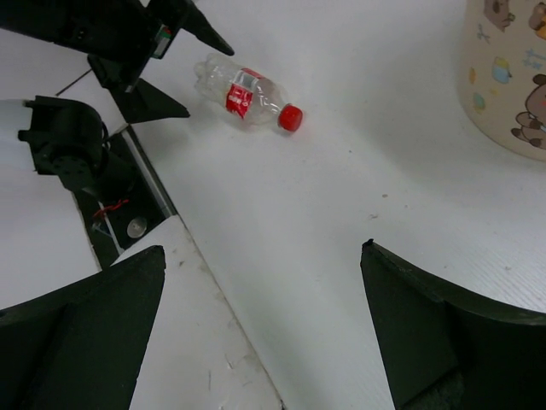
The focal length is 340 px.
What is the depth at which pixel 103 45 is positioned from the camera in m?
0.295

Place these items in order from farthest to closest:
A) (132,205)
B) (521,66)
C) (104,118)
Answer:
(104,118)
(132,205)
(521,66)

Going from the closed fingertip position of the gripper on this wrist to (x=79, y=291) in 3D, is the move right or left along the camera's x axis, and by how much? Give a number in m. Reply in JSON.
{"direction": "left", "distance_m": 0.049}

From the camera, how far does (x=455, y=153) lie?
1.163ft

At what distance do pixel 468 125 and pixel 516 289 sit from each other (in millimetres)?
177

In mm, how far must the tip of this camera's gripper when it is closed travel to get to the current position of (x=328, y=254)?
217

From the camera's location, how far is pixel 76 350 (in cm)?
8.3

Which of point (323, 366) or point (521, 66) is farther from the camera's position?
point (323, 366)

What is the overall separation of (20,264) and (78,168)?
8.81 inches

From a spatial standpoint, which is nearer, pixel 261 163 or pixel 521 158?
pixel 521 158

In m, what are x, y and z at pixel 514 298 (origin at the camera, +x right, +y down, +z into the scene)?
(0.207, 0.079, 0.288)

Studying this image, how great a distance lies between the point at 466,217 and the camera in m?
0.326

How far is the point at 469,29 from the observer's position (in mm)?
284

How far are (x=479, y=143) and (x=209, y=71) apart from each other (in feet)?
1.100

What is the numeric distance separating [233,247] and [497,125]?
0.969 feet

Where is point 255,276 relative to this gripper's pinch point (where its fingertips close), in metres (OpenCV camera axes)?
(-0.016, 0.056, 0.222)

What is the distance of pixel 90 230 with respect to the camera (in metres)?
0.477

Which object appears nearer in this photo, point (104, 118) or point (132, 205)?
point (132, 205)

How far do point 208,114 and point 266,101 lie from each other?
0.113 m

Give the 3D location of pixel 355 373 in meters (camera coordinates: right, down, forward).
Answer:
(0.073, 0.150, 0.303)

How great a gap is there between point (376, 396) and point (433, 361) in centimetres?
25.0

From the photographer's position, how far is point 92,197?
0.502 meters

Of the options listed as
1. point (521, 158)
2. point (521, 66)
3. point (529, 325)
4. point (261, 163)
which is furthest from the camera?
point (261, 163)

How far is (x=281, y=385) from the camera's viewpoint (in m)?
0.318

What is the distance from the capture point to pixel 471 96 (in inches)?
12.73

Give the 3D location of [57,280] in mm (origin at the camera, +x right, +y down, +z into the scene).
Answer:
(-297, 100, 457)

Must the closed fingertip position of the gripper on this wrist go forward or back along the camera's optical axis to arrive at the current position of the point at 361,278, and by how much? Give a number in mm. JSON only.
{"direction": "forward", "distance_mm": 185}
